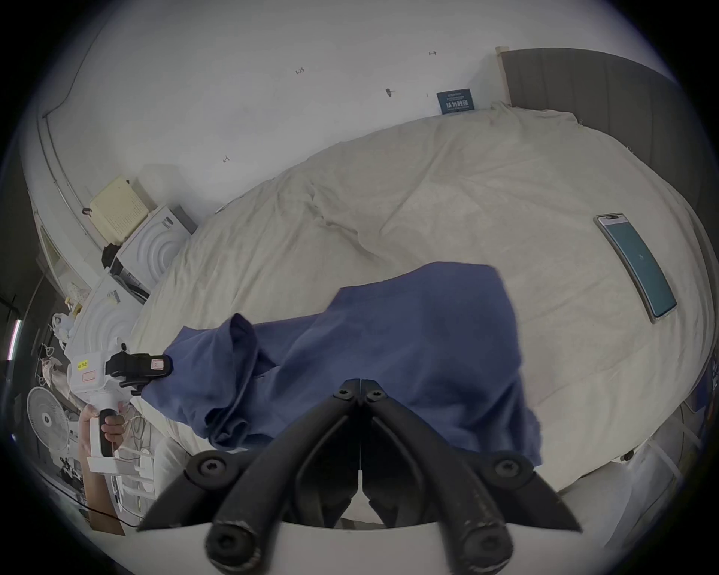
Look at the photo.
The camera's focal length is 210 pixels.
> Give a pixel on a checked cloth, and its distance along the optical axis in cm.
This photo doesn't show any checked cloth.
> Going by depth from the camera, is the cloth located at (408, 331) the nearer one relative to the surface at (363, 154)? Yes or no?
Yes.
